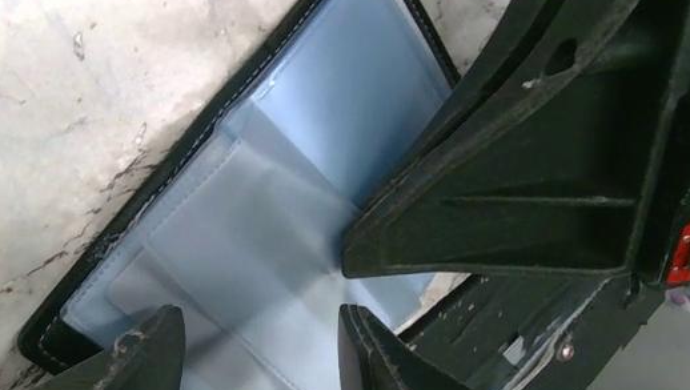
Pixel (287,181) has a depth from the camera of 16.8 cm.
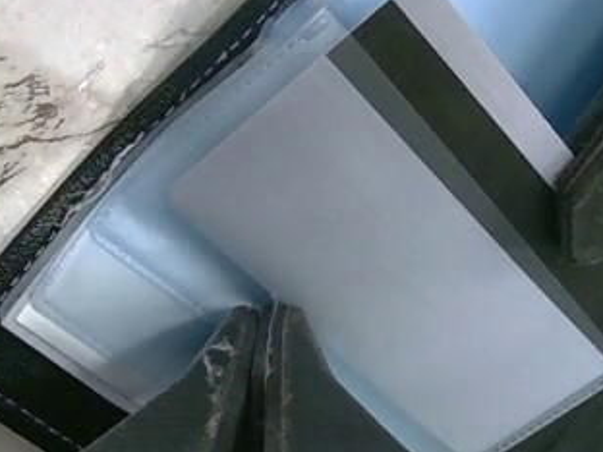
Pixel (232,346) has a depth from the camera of 11.9 cm.
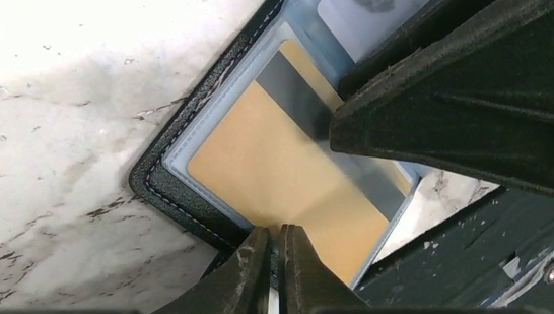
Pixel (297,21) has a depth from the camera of 14.8 cm.
